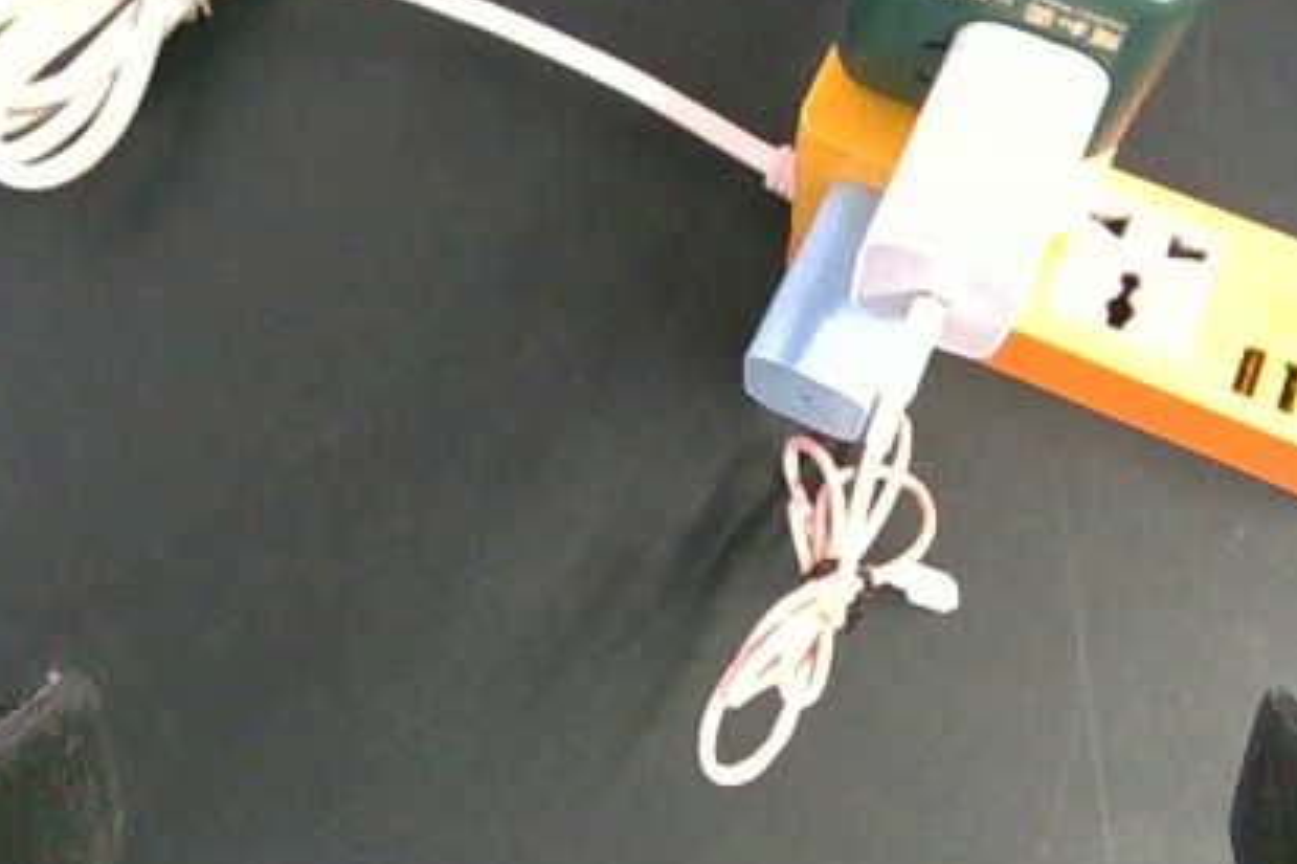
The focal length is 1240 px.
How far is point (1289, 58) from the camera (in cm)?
34.0
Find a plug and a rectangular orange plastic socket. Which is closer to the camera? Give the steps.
Plug: pixel (990, 177), depth ~ 19.3 cm
Rectangular orange plastic socket: pixel (1276, 356), depth ~ 28.5 cm
Depths: 19.3 < 28.5
Answer: plug
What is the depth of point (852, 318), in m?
0.251
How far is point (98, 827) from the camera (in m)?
0.093
